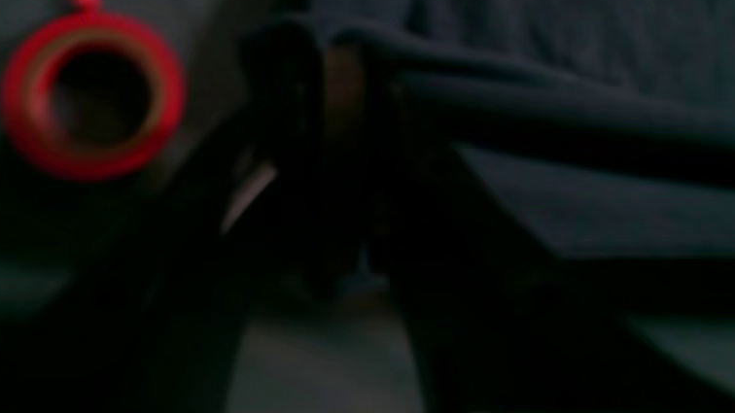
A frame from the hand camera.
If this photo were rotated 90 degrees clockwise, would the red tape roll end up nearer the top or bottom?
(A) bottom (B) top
B
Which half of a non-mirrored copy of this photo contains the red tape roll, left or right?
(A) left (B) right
A
